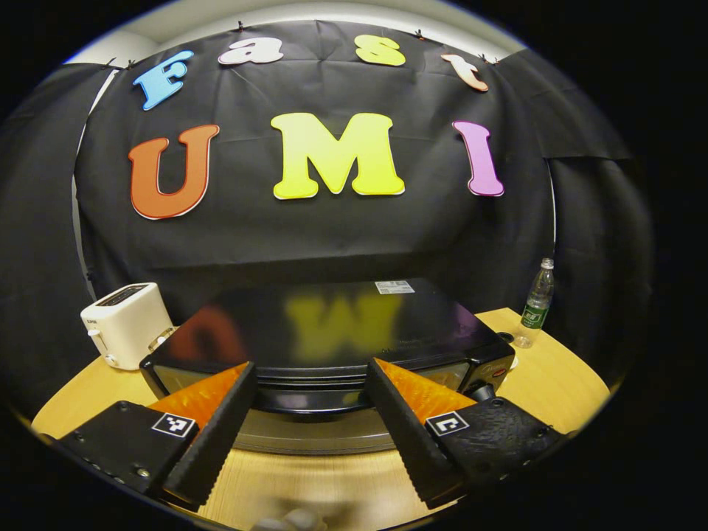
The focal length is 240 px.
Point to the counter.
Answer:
(553, 376)

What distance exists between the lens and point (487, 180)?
57.7 cm

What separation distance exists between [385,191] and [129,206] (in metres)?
0.691

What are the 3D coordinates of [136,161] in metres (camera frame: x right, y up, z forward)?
(-0.583, 0.346, 0.377)

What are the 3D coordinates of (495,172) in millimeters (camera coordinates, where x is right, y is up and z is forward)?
(453, 318, 577)

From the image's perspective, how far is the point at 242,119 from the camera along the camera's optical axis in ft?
1.427

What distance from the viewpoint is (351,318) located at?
0.214 meters

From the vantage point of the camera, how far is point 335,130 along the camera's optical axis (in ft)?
1.618

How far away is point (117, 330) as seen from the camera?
0.750 feet

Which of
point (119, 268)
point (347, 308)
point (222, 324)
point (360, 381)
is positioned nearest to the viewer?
point (360, 381)

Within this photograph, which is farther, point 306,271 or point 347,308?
point 306,271

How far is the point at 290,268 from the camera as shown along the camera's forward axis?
51.3 cm

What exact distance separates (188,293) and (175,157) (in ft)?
1.366

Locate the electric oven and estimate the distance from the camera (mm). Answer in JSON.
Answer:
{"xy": [324, 346], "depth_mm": 169}

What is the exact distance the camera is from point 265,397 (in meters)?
0.122

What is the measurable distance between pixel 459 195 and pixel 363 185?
270mm

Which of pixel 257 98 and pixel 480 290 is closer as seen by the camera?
pixel 257 98

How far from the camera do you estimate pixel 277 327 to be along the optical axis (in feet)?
0.641

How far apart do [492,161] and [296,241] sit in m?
0.645
